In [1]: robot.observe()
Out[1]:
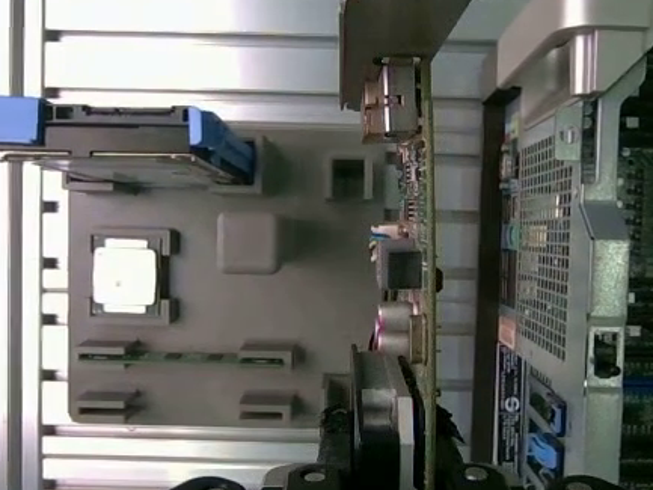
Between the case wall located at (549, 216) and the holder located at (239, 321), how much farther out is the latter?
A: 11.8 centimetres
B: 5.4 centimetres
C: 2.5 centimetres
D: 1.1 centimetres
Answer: A
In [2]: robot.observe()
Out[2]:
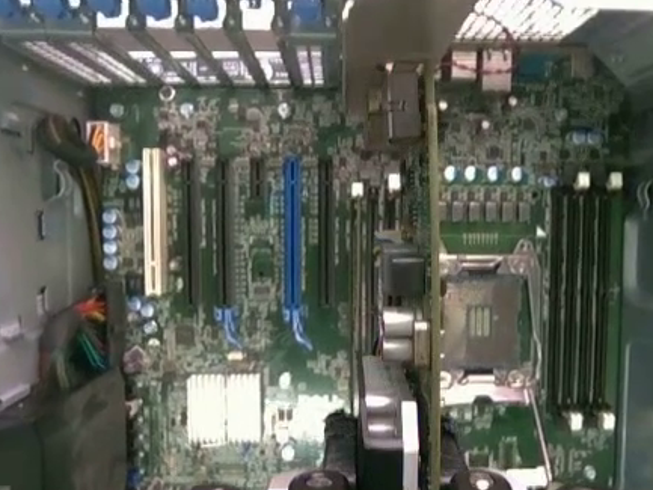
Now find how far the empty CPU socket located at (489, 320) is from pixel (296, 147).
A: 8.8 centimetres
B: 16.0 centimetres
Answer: B
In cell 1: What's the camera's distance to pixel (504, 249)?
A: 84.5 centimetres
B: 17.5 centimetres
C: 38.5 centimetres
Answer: C
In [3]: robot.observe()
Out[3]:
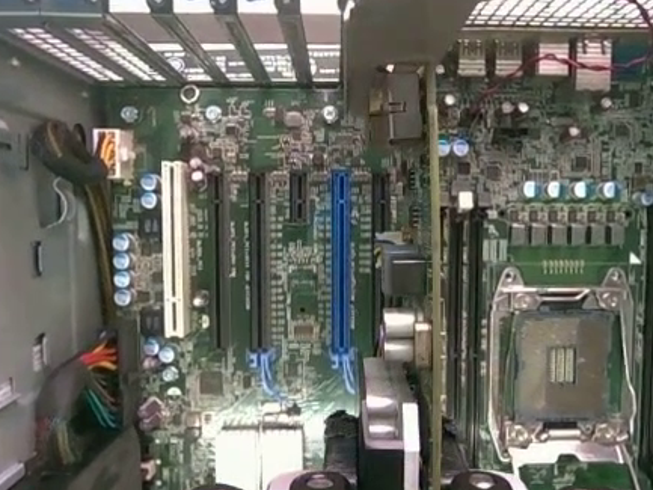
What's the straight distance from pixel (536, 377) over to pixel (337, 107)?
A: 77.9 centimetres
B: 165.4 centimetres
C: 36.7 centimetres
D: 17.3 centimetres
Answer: D
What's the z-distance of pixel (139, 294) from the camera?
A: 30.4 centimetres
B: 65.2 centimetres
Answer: A
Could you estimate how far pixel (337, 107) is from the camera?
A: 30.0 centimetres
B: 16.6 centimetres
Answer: A
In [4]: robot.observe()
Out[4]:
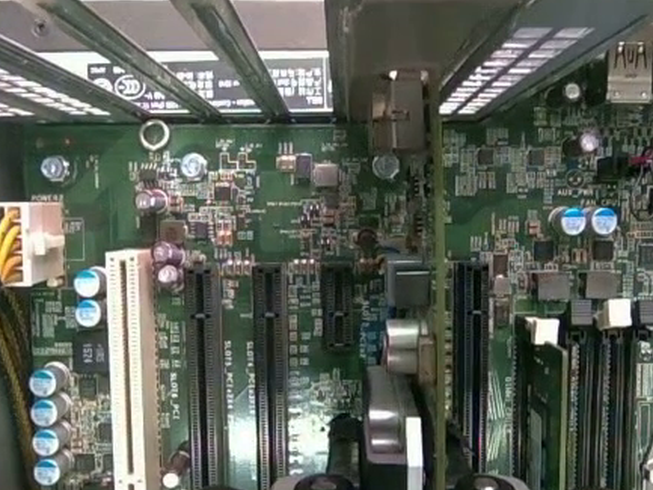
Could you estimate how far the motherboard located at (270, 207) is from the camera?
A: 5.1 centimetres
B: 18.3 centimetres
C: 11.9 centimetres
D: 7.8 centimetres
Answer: B
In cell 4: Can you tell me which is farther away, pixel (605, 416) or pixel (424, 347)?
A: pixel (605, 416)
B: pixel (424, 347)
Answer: A
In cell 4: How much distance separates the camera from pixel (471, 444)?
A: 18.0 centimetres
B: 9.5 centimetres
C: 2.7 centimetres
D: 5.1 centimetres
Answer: A
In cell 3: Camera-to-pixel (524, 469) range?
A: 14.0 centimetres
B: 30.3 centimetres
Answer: B
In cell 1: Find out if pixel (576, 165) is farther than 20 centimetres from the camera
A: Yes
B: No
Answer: A
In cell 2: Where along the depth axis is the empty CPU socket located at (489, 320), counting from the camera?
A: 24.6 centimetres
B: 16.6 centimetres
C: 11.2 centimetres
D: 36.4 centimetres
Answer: D
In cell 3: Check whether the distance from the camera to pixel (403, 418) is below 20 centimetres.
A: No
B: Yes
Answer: B
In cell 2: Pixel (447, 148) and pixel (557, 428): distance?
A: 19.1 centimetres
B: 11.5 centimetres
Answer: A
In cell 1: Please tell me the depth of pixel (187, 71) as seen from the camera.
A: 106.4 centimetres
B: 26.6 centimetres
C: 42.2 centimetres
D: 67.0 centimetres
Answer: C
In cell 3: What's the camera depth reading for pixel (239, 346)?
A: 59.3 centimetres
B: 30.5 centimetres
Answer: B
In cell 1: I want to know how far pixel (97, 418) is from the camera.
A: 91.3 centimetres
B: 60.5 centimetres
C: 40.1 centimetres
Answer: C
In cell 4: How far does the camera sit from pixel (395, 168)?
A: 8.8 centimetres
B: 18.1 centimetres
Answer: B
